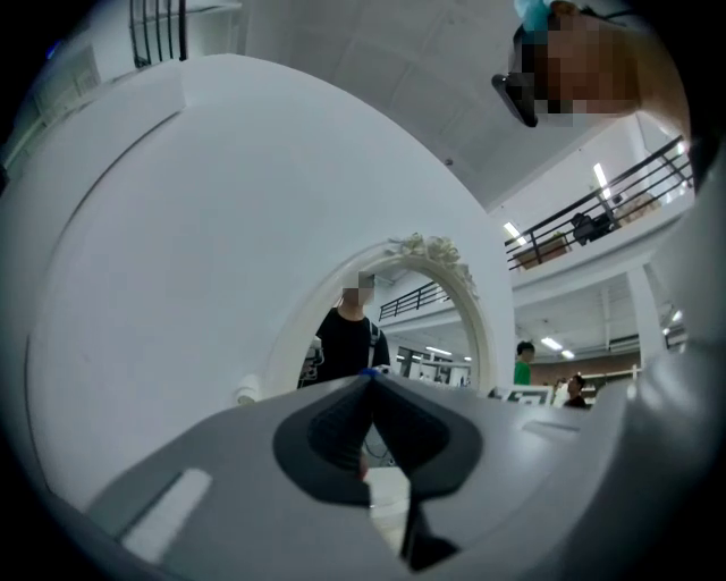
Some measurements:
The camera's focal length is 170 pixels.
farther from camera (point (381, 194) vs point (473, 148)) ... point (473, 148)
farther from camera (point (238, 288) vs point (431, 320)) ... point (431, 320)
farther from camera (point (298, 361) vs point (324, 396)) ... point (298, 361)
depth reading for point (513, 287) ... 207.9 cm
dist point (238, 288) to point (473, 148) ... 453.7 cm
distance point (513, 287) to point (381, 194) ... 269.3 cm
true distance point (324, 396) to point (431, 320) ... 384.7 cm
